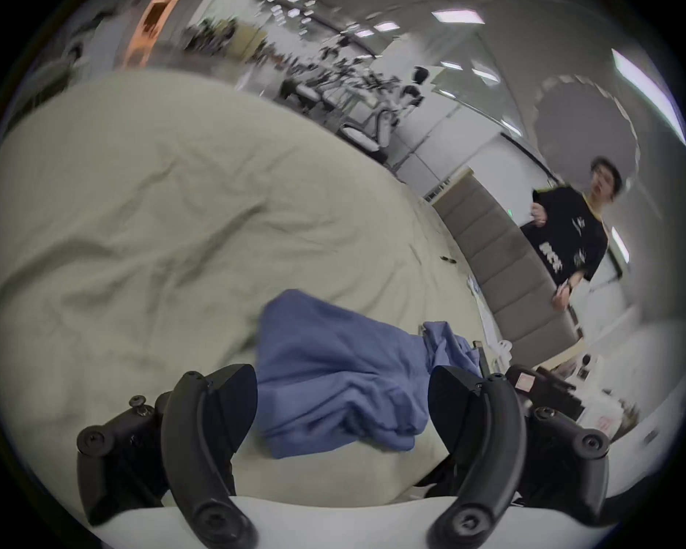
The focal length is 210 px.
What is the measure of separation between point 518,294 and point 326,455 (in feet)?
3.309

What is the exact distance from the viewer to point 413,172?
293.0cm

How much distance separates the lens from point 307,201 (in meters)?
0.360

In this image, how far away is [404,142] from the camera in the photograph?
3212 mm

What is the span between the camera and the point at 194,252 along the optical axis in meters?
0.178

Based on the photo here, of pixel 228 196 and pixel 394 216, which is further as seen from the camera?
pixel 394 216

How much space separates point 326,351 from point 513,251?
1051 mm

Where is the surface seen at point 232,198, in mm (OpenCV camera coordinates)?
(-151, -105, 249)

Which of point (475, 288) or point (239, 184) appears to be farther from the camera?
point (475, 288)

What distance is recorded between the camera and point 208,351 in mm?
143

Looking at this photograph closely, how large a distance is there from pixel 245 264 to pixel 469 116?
3.648 meters

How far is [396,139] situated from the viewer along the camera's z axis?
11.101 feet

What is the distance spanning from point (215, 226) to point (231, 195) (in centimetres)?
6.7

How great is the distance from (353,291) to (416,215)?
66.5cm

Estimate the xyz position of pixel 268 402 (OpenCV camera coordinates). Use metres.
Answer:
(-0.061, 0.106, 0.143)

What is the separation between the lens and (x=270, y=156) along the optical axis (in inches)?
14.58

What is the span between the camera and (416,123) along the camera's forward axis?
3.013m

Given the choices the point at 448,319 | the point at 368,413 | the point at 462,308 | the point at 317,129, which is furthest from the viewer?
the point at 317,129

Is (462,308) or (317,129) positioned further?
(317,129)

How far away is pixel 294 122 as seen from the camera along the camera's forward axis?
2.013 ft

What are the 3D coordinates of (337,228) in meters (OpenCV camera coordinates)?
(-0.010, -0.084, 0.373)

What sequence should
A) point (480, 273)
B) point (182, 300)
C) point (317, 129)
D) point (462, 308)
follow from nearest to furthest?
point (182, 300) → point (462, 308) → point (317, 129) → point (480, 273)

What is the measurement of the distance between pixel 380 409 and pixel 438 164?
10.587 ft
